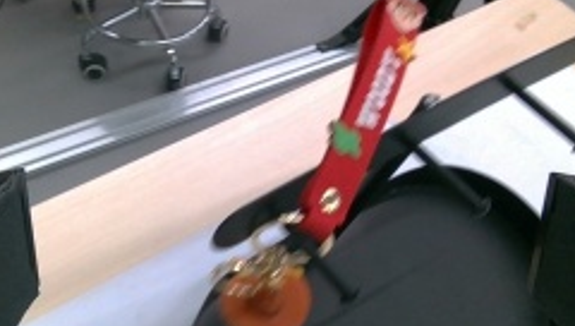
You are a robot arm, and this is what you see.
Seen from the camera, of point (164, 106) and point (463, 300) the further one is point (164, 106).
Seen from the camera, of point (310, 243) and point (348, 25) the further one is point (348, 25).
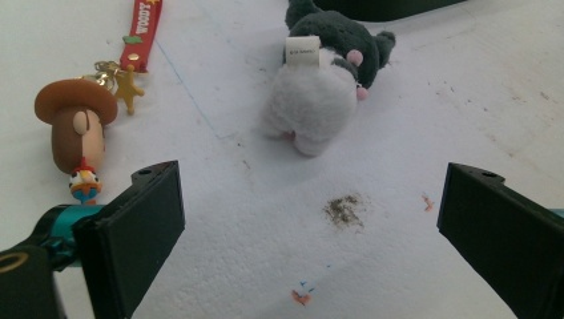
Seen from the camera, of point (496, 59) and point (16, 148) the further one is point (496, 59).
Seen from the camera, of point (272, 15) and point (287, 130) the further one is point (272, 15).
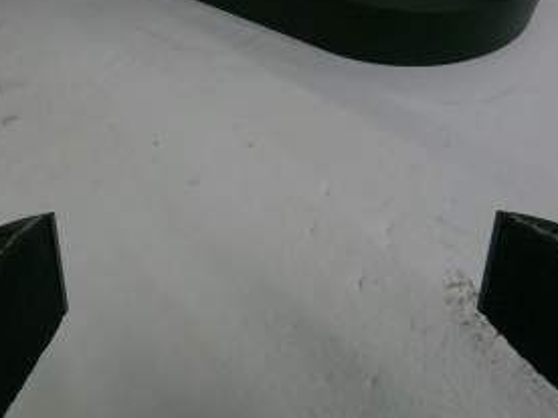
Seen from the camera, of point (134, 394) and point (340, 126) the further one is point (340, 126).
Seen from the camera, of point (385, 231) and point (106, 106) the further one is point (106, 106).
